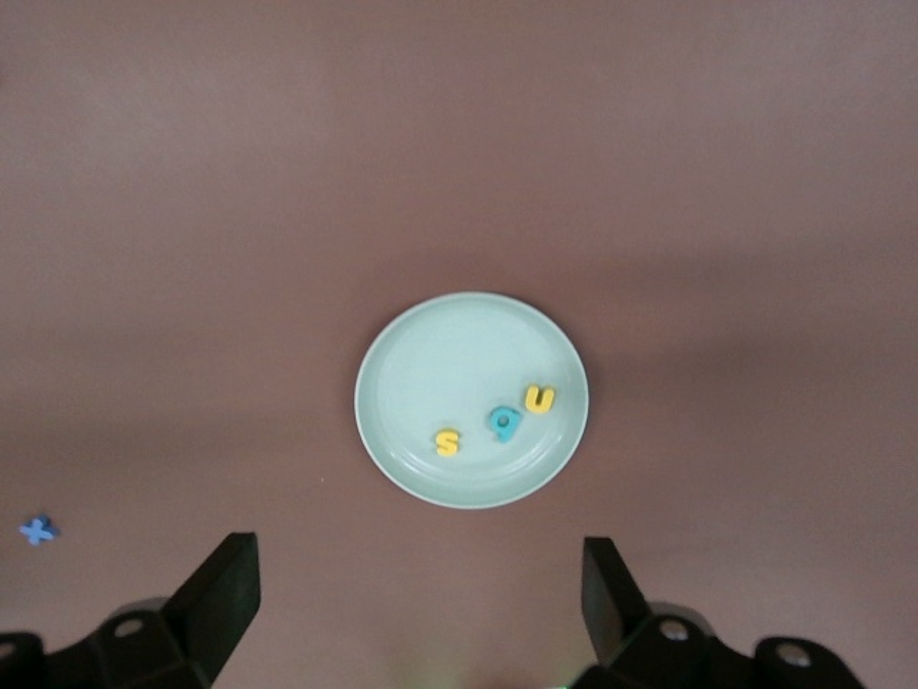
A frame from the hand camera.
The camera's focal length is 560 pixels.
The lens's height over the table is 45.5 centimetres.
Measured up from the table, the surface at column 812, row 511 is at 0.0 centimetres.
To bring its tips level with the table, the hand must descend 31.7 centimetres.
